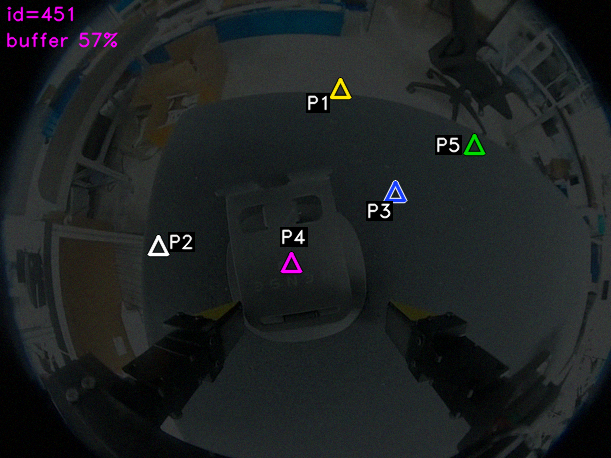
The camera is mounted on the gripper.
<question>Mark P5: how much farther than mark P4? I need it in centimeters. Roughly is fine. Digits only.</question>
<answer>3</answer>
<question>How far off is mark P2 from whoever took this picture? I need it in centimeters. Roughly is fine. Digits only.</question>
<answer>12</answer>
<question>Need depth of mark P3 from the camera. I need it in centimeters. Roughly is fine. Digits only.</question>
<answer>13</answer>
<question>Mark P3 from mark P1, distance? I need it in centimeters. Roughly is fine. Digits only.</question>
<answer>118</answer>
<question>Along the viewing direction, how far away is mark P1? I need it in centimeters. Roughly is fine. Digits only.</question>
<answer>95</answer>
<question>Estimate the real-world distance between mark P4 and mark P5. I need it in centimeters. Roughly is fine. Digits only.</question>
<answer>20</answer>
